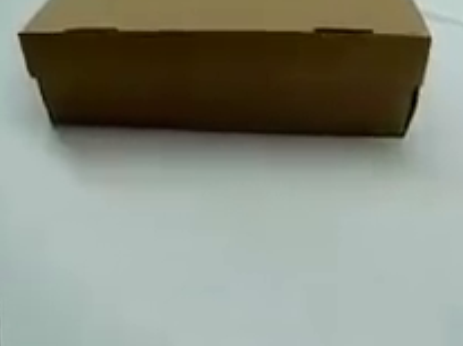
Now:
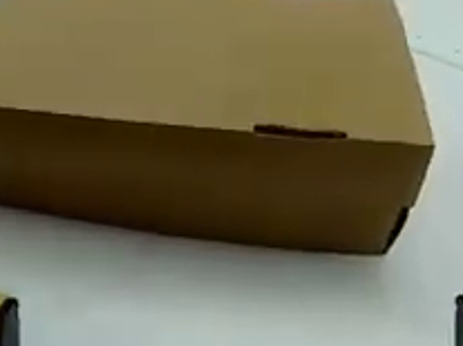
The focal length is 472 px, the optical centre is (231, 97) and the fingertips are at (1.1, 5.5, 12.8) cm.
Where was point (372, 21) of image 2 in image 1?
out of view
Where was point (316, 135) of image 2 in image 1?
[353, 35]
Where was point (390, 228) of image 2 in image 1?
[405, 112]
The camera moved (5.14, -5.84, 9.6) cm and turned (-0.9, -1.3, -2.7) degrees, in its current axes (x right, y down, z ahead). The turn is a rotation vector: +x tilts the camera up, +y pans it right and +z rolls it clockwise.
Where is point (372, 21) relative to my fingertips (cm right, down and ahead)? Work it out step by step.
In image 1: out of view, so can't triangulate
Depth ~ 28.0 cm
Right of the camera ~ 8.7 cm
Down from the camera ~ -4.7 cm
Offset = (right, down, depth) - fingertips = (8.7, -4.7, 28.0) - (1.1, 5.5, 12.8) = (7.6, -10.2, 15.2) cm
Between the fingers? no
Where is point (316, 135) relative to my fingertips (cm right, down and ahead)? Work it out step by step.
In image 1: (353, 35)
Lens distortion: small
With the camera's turn undone = (353, 35) rotated by (0.9, 1.3, 2.7) degrees = (368, 33)
Parallax in y = 33 - 135 = -102 px
Pixels from centre = 33 - 97 = -64 px
Depth = (focal length * move down - pixels from centre * move ahead) / parallax = (472 * (-5.84) - (-64) * 9.6) / (-102) = (-2756.48 - (-614.4)) / (-102) = -2142.08 / (-102) = 21.0 cm
Right of the camera = (x - centre x) * depth / focal length = (316 - 231) * 21.0 / 472 = 3.8 cm
Down from the camera = (y - centre y) * depth / focal length = (135 - 97) * 21.0 / 472 = 1.7 cm
Offset = (right, down, depth) - fingertips = (3.8, 1.7, 21.0) - (1.1, 5.5, 12.8) = (2.7, -3.8, 8.2) cm
Between the fingers? no
